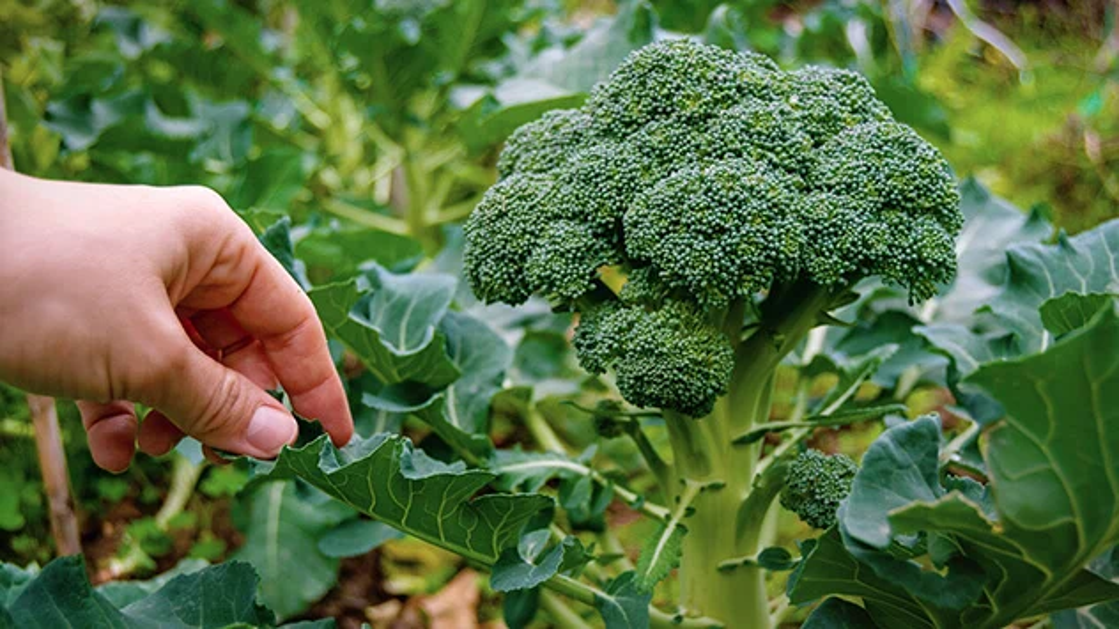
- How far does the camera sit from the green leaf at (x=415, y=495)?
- 42.5 cm
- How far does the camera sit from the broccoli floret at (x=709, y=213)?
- 43.0 cm
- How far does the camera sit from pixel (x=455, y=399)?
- 52.4 cm
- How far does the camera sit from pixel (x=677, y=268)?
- 43.0 cm
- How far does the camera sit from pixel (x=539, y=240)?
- 45.8 cm
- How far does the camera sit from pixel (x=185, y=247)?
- 38.0 cm
